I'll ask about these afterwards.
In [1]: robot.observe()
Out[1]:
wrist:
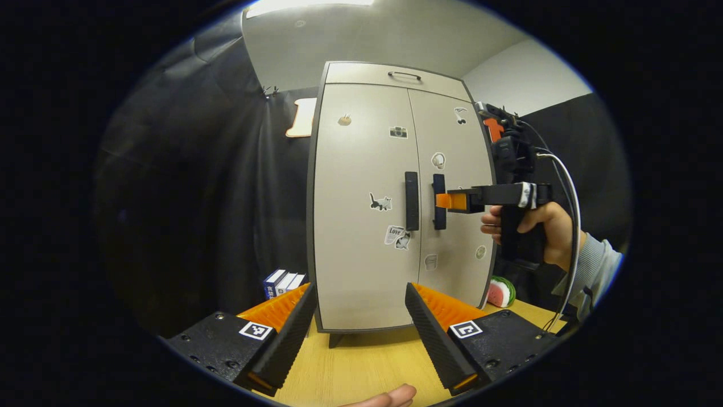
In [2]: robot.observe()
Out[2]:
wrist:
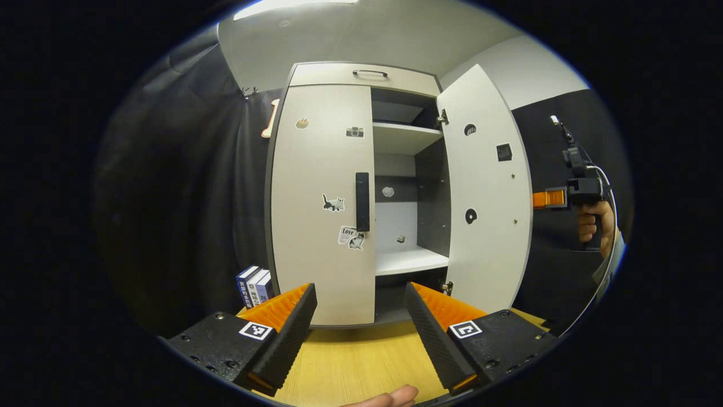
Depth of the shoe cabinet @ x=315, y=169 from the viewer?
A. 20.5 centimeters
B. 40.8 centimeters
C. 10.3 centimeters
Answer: B
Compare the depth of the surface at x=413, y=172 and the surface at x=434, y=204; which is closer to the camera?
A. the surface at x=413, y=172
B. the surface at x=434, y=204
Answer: B
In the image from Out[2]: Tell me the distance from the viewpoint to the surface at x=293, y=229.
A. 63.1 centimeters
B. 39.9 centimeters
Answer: B
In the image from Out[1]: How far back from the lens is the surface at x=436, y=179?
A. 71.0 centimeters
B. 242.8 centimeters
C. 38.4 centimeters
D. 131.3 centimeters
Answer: C
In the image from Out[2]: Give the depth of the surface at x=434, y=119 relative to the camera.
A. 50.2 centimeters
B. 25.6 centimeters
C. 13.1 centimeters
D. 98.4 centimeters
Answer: A
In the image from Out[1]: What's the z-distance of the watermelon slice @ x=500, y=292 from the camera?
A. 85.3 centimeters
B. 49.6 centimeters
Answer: B
